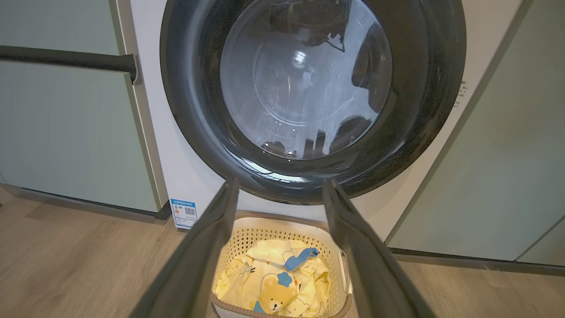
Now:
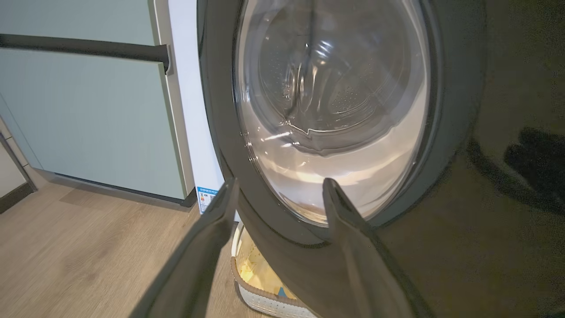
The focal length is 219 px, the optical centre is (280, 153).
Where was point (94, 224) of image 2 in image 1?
[62, 241]
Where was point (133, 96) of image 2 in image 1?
[99, 106]
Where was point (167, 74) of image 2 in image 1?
[134, 84]
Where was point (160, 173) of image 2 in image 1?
[131, 186]
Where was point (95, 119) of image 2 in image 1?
[59, 131]
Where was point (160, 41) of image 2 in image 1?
[126, 51]
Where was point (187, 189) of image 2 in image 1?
[160, 202]
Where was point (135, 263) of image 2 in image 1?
[105, 282]
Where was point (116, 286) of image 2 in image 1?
[84, 307]
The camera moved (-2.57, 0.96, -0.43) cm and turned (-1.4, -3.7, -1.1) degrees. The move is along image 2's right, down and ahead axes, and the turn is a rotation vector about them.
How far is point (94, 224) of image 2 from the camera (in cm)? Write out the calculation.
Same point in image 1: (62, 241)
Lens distortion: too large to triangulate
Estimated depth ≈ 65.2 cm
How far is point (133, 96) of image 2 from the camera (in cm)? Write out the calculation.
Same point in image 1: (99, 106)
Lens distortion: too large to triangulate
Estimated depth ≈ 46.4 cm
